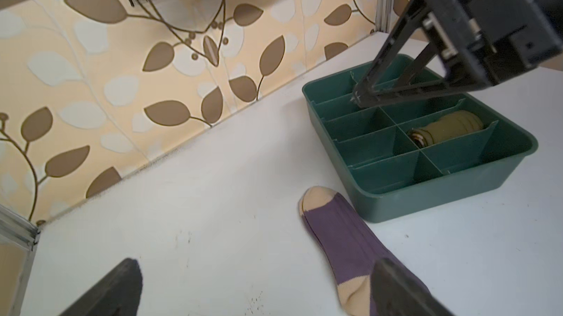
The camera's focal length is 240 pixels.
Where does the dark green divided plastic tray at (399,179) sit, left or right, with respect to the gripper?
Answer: right
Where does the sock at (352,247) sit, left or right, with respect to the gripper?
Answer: right
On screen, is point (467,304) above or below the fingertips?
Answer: below
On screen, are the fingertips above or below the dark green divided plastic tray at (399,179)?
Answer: below
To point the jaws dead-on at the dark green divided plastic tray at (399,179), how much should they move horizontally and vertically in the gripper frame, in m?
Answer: 0.235 m right and 0.141 m down
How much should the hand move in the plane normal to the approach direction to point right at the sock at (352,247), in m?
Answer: 0.139 m right and 0.194 m down
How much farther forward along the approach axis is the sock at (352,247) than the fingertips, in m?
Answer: 0.172 m
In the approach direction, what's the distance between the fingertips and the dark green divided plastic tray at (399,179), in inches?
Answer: 9.8 in
